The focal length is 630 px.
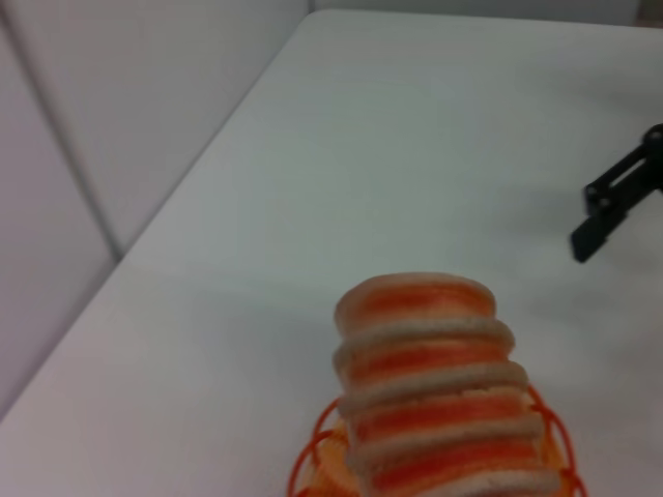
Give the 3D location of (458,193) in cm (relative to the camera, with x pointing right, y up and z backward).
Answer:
(10.3, 4.5, -48.7)

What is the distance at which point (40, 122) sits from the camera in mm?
370

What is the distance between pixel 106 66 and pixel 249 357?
0.209 metres

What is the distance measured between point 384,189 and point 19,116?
0.262m

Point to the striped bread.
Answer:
(435, 392)

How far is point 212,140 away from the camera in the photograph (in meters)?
0.564

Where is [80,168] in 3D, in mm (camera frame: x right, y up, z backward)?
(-158, 54, -411)

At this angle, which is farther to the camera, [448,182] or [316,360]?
[448,182]

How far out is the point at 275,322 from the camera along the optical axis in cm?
42.1

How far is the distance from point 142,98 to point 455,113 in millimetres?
266

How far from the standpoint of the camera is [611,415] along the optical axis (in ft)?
1.152

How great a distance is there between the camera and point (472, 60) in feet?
2.008

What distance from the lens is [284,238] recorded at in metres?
0.474

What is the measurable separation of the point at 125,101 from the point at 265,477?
0.265m

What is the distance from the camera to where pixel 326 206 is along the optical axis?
19.44 inches

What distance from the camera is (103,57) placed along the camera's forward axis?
1.334ft

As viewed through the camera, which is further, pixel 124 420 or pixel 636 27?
pixel 636 27

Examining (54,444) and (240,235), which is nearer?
(54,444)
